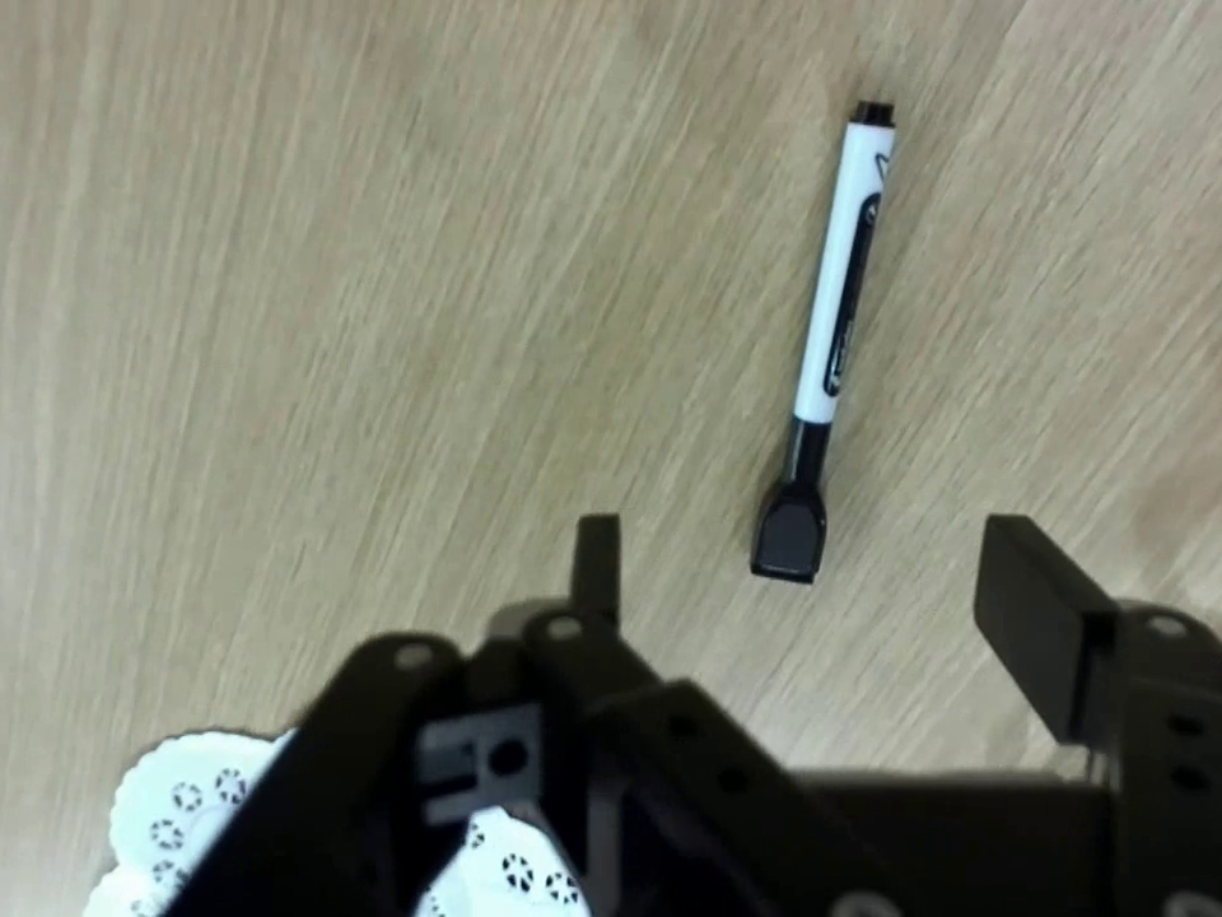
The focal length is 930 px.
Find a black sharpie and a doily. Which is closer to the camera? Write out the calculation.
Black sharpie: at (831, 320), depth ≈ 21.9 cm
Doily: at (175, 800), depth ≈ 31.4 cm
Comparison: 21.9 < 31.4
Closer: black sharpie
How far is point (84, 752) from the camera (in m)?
0.316
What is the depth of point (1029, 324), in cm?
21.8
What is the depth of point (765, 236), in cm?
21.9
